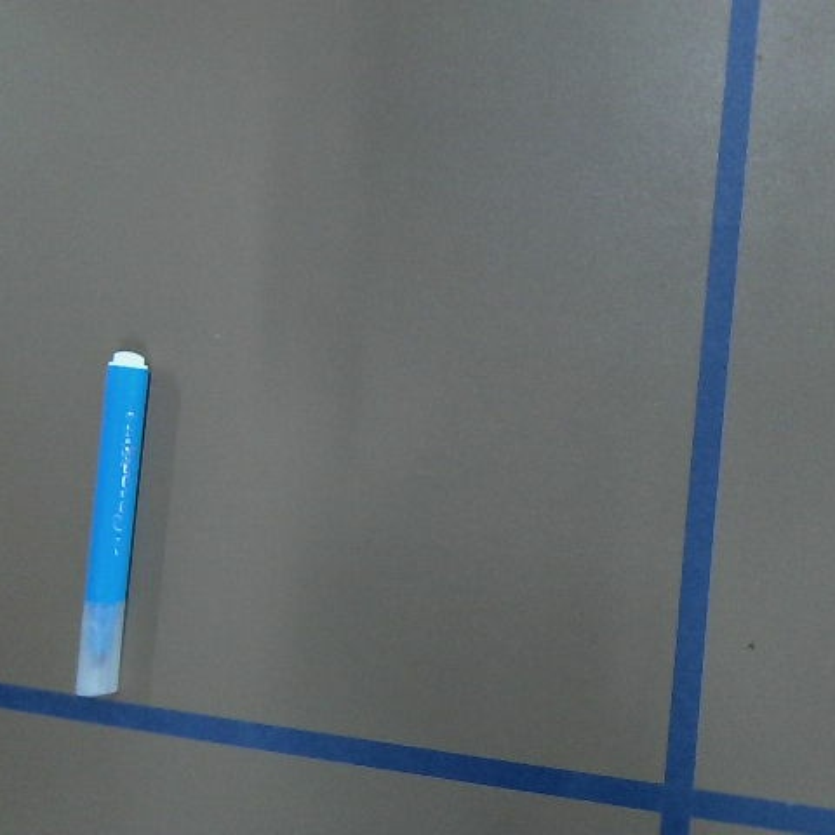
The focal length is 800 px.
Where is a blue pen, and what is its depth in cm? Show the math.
Position in the image: (129, 374)
Edges: (95, 694), (130, 352)
Apparent span = sqrt((130 - 95)^2 + (694 - 352)^2) = 344 px
True span ≈ 13.6 cm
Depth = focal length * true span / apparent span = 800 * 13.6 / 344 = 31.6 cm
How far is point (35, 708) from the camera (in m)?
0.32
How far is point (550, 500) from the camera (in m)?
0.30
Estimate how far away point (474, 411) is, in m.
0.31
